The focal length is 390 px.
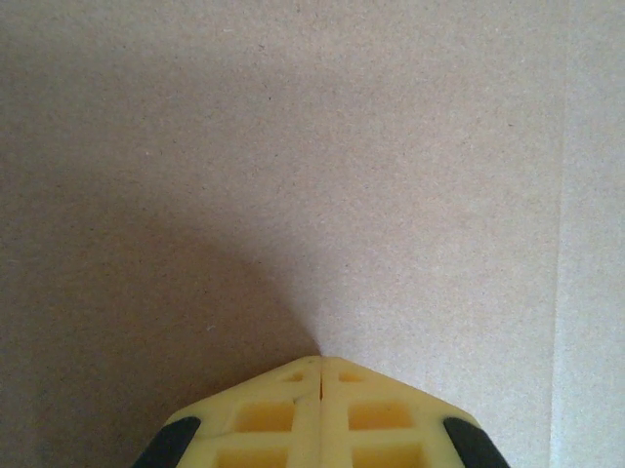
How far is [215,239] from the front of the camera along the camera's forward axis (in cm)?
7.9

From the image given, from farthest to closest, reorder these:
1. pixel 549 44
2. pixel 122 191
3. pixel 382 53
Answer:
pixel 549 44 → pixel 382 53 → pixel 122 191

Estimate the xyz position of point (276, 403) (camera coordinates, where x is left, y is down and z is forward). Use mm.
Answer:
(6, 31, 71)

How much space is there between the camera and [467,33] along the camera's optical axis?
102 mm

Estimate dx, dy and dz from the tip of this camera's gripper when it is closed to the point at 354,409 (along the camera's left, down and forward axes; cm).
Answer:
(-0.7, -0.2, -2.3)

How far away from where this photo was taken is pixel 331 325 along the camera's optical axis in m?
0.092

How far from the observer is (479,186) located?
0.109 metres

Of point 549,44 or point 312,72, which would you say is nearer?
point 312,72

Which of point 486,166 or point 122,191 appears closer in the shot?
point 122,191

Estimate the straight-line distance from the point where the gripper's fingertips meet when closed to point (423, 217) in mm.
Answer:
49

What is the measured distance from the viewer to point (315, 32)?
0.084 metres

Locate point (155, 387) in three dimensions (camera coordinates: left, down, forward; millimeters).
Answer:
(31, 31, 78)

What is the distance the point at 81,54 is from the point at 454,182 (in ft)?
0.292

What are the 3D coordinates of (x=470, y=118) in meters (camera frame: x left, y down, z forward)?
(-0.044, -0.032, 0.105)

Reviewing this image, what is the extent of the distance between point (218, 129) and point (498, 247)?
8.7cm

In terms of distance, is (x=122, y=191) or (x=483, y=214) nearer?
(x=122, y=191)

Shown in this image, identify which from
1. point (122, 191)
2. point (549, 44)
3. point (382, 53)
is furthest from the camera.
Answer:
point (549, 44)

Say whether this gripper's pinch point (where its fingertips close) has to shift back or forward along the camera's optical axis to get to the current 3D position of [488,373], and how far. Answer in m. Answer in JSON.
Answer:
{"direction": "forward", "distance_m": 0.024}

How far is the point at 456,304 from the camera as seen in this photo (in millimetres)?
109

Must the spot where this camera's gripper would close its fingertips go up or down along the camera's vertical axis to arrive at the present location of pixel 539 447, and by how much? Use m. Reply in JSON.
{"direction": "down", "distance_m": 0.039}

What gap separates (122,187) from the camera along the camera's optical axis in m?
0.071

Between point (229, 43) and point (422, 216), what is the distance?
0.201 ft

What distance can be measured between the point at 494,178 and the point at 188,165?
8.5 centimetres

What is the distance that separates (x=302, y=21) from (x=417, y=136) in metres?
0.039

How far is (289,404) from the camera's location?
7.0 cm

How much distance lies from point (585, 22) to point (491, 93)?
48mm

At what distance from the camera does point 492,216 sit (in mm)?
112
